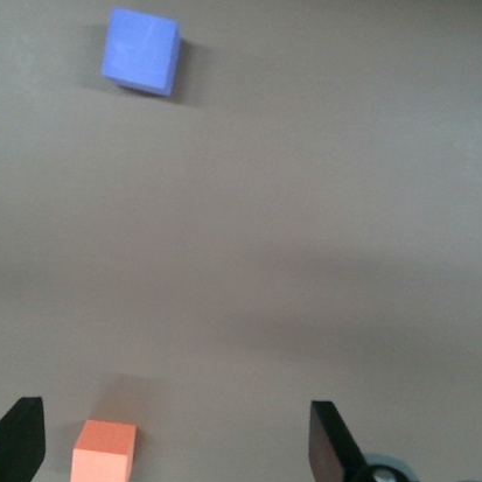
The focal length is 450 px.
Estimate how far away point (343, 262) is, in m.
0.511
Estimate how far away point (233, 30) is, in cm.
46.0
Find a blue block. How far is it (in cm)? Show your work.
Pixel: (141, 50)
Edge pixels: (134, 87), (149, 14)
Size in the image = √((149 − 134)² + (87 − 14)²) = 75 px
Real size ≈ 6.5 cm
Distance = focal length × real size / size in the image = 450 × 6.5 / 75 = 39.0 cm
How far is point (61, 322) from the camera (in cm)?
52.4
